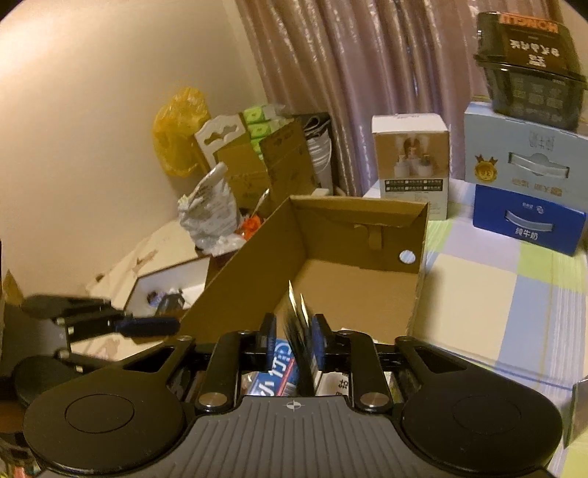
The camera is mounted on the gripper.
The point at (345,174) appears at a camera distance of 1.66 m.
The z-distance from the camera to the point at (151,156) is 1.34 m.
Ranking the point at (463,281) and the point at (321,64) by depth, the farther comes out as the point at (321,64).
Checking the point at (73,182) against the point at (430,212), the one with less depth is the point at (430,212).
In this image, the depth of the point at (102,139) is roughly 1.09 m.
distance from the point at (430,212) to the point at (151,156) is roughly 1.44 m
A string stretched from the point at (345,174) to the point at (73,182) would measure 1.57 m.
